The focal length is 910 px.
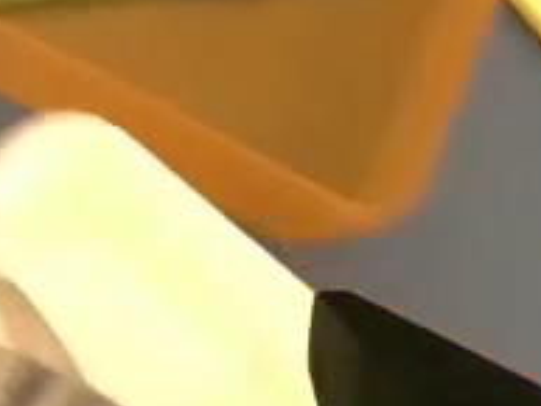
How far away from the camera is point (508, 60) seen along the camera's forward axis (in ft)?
1.401

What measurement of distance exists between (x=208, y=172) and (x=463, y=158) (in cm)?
12.0

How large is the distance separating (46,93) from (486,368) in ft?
0.906

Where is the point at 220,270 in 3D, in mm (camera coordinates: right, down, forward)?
(-17, 21, 290)

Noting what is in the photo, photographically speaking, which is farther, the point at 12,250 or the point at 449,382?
the point at 12,250

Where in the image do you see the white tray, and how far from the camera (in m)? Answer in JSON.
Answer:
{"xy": [189, 289], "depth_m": 0.296}

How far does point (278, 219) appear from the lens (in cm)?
35.1

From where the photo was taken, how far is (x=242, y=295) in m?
0.291

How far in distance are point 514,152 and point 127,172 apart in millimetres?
192

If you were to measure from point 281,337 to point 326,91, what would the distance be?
139mm

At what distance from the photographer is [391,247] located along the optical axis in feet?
1.249

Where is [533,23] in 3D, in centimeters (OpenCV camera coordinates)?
(11.1, -8.0, 43.4)

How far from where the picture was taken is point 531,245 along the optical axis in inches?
15.63

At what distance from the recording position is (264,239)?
0.369m

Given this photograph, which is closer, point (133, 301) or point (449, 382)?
point (449, 382)

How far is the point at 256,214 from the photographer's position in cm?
35.4

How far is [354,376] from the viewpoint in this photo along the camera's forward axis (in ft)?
0.321
